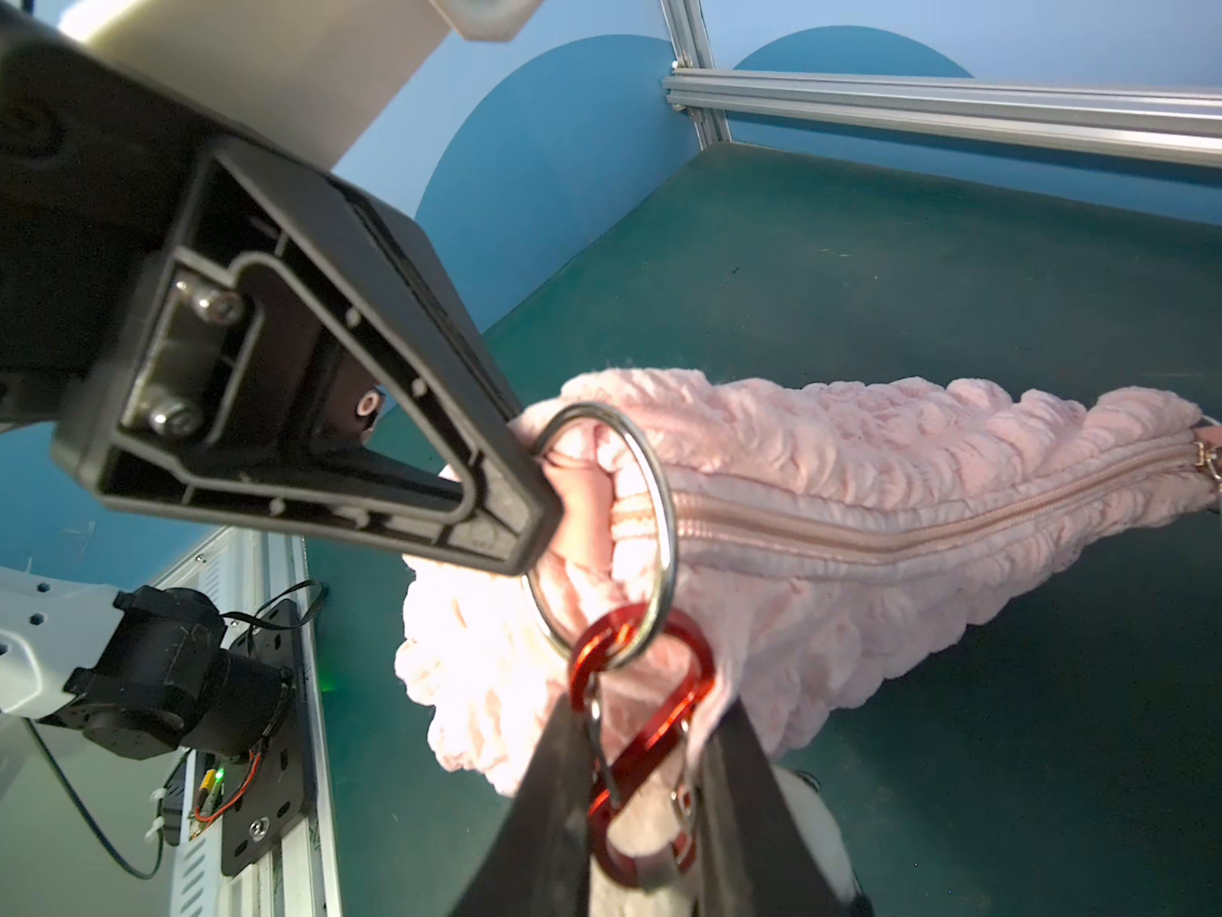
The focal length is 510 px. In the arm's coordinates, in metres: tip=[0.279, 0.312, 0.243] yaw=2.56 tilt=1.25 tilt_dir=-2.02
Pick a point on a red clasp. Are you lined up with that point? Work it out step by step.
Red clasp: at (646, 870)
Spot straight below the gripper: (620, 731)
Offset right in the image: about 0.012 m
Offset up in the image: about -0.021 m
Image right, in the arm's axes = (cos(yaw), sin(yaw)) = (cos(2.56), sin(2.56)) = (-0.836, 0.549)
Image up, in the arm's axes = (-sin(yaw), cos(yaw)) = (-0.549, -0.836)
Move = offset right * image right + offset up * image up = 0.012 * (-0.836, 0.549) + (-0.021) * (-0.549, -0.836) = (0.001, 0.024) m
Goal = tip + move = (0.279, 0.312) + (0.001, 0.024) = (0.280, 0.336) m
Distance to move = sqrt(0.001^2 + 0.024^2) = 0.024 m
Lined up (within 0.02 m)? 0.024 >= 0.02, so no
